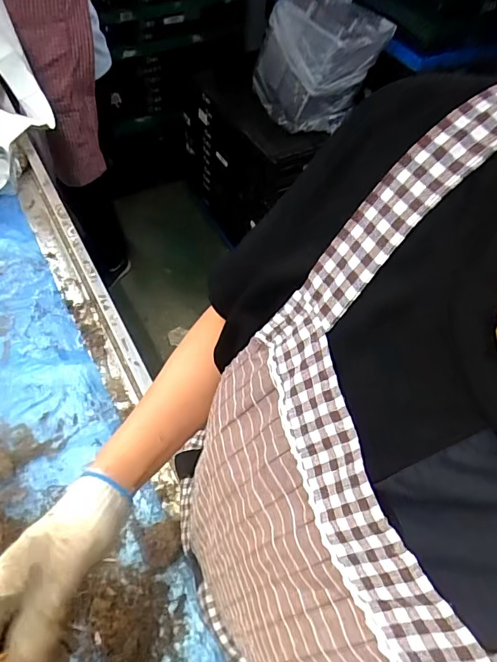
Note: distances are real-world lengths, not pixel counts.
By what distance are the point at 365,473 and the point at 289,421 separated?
59 millimetres

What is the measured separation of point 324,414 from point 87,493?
21.0 centimetres

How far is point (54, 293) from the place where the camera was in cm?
71.9

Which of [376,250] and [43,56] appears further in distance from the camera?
[43,56]

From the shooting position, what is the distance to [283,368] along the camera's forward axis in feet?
0.908

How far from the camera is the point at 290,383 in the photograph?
0.269 m

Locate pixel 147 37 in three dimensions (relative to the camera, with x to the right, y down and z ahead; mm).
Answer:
(-290, -843, 1306)

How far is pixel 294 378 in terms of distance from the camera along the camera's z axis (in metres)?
0.267

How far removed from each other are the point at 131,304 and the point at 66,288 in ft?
3.065

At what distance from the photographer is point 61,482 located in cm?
55.7

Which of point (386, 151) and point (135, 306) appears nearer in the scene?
point (386, 151)

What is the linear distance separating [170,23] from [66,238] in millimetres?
885

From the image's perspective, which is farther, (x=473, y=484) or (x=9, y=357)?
(x=9, y=357)

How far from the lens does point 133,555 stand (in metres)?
0.524

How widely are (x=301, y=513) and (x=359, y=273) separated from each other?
13.7 cm

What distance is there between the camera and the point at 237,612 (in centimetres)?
31.8

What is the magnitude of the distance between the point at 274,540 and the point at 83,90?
3.531 feet

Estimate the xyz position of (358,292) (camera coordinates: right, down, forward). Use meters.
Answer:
(0.058, -0.020, 0.243)

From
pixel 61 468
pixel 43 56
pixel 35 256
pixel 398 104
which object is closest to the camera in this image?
pixel 398 104

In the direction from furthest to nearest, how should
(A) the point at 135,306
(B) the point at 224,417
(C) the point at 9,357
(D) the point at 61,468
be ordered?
(A) the point at 135,306
(C) the point at 9,357
(D) the point at 61,468
(B) the point at 224,417

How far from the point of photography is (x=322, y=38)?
1.127 meters

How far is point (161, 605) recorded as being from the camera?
0.492m

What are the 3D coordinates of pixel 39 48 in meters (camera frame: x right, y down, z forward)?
(-0.421, -0.569, 0.908)
